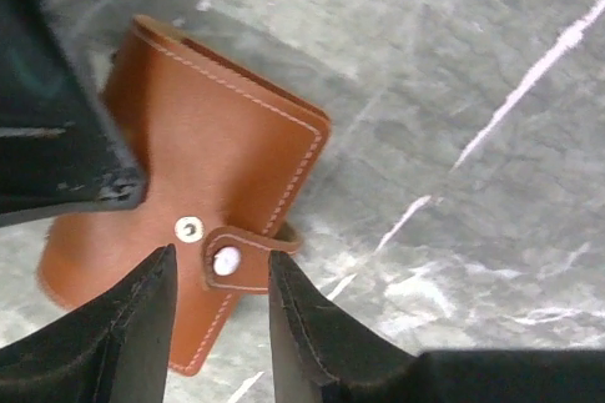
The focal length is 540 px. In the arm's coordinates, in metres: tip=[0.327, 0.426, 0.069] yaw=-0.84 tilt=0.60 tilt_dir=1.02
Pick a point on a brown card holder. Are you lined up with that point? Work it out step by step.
Brown card holder: pixel (225, 136)
Where the gripper would land if it went straight down: (237, 227)
Error right in the picture ≈ -0.004 m
Error up in the picture ≈ 0.029 m
Picture right, in the arm's axes = (cos(yaw), sin(yaw)) = (cos(-0.84), sin(-0.84)) = (0.667, -0.745)
Picture up, in the arm's axes = (-sin(yaw), cos(yaw)) = (0.745, 0.667)
Move = error right * picture right + error up * picture up = -0.004 * (0.667, -0.745) + 0.029 * (0.745, 0.667) = (0.019, 0.022) m
Target = tip + move = (0.327, 0.426) + (0.019, 0.022) = (0.346, 0.448) m
Length of the move = sqrt(0.019^2 + 0.022^2) = 0.029 m
Lined up (within 0.02 m)? 0.029 >= 0.02, so no
